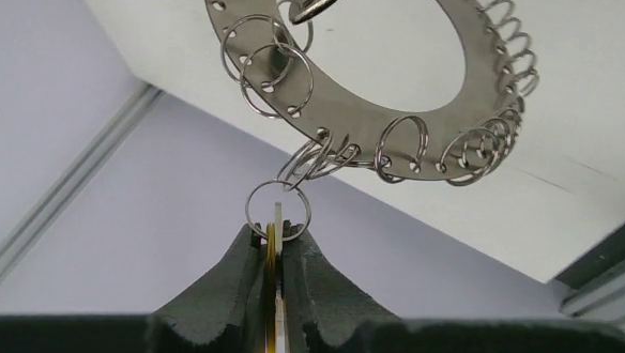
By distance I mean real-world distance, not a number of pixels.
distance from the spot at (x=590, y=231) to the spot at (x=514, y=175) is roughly 8.5 cm
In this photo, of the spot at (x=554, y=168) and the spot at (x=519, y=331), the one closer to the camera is the spot at (x=519, y=331).
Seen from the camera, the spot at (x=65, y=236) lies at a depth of 69.5 cm.
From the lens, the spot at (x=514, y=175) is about 42.3 cm away.
